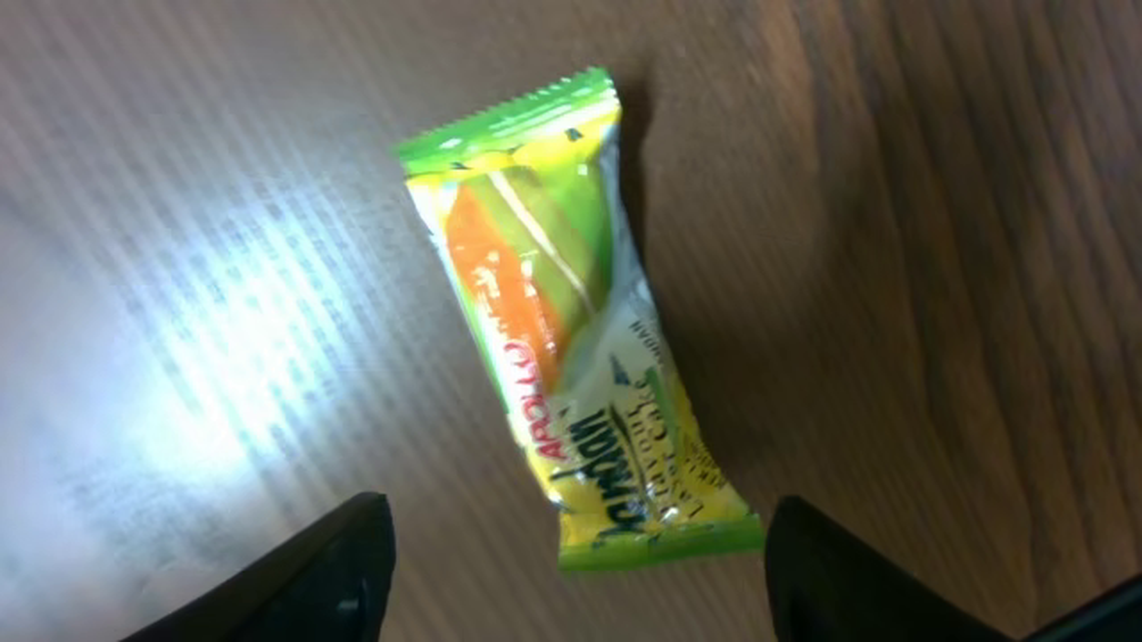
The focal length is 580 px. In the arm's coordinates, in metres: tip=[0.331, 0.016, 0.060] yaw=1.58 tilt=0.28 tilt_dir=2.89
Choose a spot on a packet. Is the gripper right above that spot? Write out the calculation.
Packet: pixel (513, 170)
Going straight down, the gripper lands at: (556, 421)
Error right in the image ≈ -0.010 m
Error up in the image ≈ 0.060 m
Image right, in the arm's axes = (cos(yaw), sin(yaw)) = (cos(1.58), sin(1.58)) = (-0.009, 1.000)
Image up, in the arm's axes = (-sin(yaw), cos(yaw)) = (-1.000, -0.009)
Move = error right * image right + error up * image up = -0.010 * (-0.009, 1.000) + 0.060 * (-1.000, -0.009) = (-0.060, -0.011) m
New position = tip + move = (0.331, 0.016) + (-0.060, -0.011) = (0.271, 0.005) m
Length of the move = sqrt((-0.060)^2 + (-0.011)^2) = 0.061 m
Lined up (within 0.02 m)? 0.061 >= 0.02, so no
